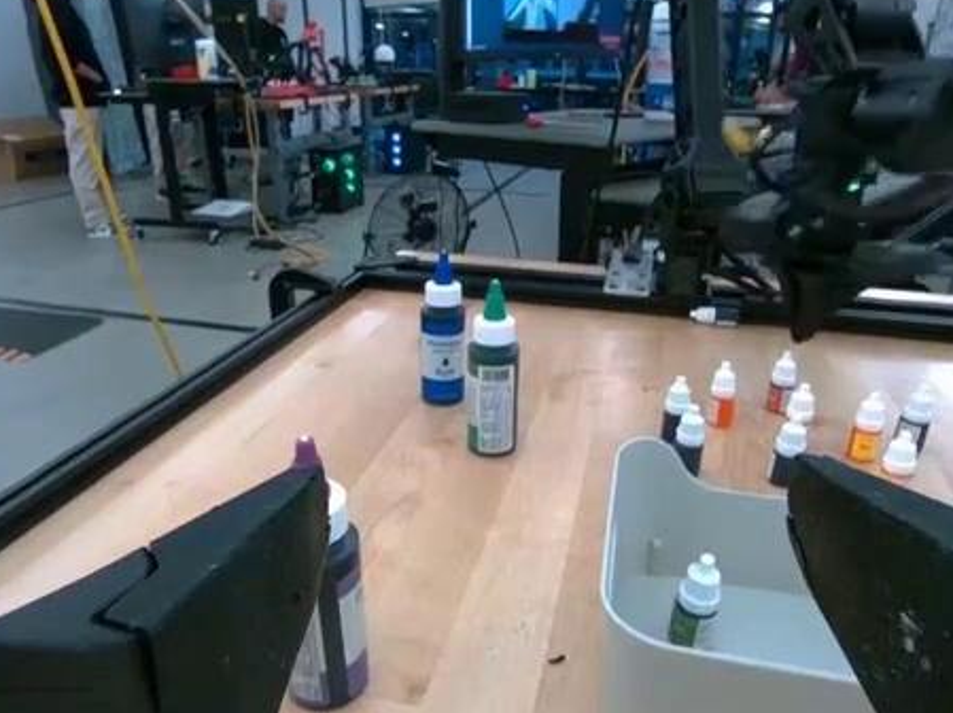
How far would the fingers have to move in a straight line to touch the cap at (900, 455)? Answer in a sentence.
The distance from the fingertips to the cap at (900, 455) is 406 millimeters.

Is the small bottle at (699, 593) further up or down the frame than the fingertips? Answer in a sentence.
The small bottle at (699, 593) is further down in the frame.

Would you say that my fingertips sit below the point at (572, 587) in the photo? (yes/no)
No.

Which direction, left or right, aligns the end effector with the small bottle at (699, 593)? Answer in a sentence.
To reach the small bottle at (699, 593), the hand has to go right.

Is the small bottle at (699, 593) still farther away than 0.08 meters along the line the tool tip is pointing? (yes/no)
yes

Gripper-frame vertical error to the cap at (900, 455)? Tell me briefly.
Go 148 millimeters down.

